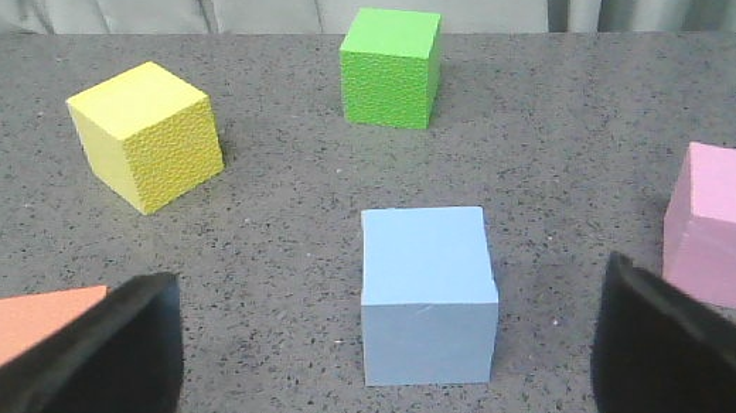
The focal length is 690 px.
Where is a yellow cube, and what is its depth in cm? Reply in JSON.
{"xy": [147, 136], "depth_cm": 40.1}
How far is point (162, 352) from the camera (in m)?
0.101
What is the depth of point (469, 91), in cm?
52.6
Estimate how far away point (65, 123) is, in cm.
50.3
